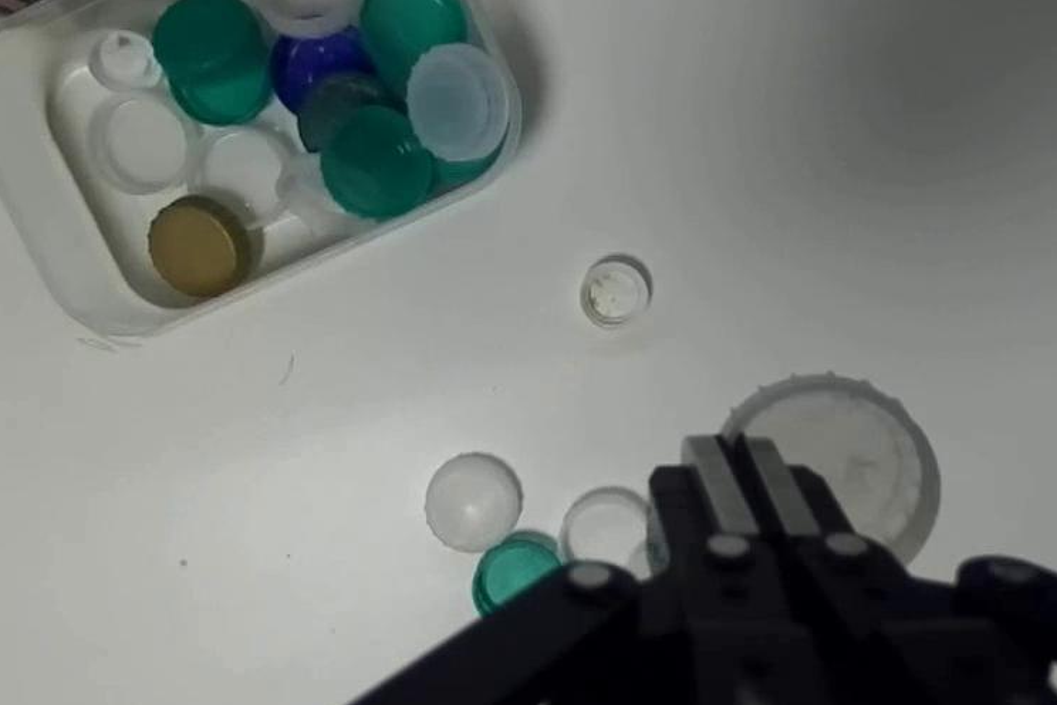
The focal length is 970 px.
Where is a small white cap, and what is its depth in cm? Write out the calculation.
Pixel: (617, 292)
Edges: (580, 291), (652, 291)
Size in pixels = 652 - 580 = 72 px
Real size: about 2.9 cm
Depth = focal length * real size / size in pixels = 970 * 2.9 / 72 = 39.1 cm
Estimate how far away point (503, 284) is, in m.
0.40
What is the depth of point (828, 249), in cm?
39.4
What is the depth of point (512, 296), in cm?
39.8
